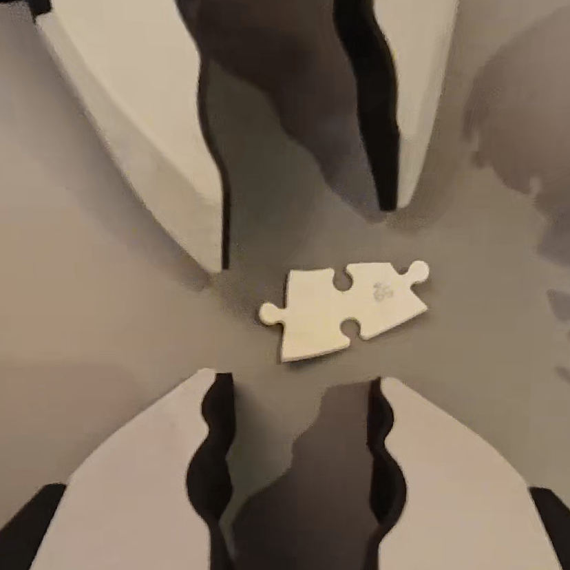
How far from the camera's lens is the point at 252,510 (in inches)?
5.12

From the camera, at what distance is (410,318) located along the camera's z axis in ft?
0.488

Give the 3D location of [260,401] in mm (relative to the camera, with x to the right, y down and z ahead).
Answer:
(-6, 32, 142)

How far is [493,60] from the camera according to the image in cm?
18.6

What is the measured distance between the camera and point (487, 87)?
182 millimetres

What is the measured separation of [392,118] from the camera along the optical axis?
0.446ft

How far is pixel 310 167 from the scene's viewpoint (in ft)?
0.560

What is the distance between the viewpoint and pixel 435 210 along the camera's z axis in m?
0.165

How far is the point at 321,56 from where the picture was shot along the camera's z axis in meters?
0.186

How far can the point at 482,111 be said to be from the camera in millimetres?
178
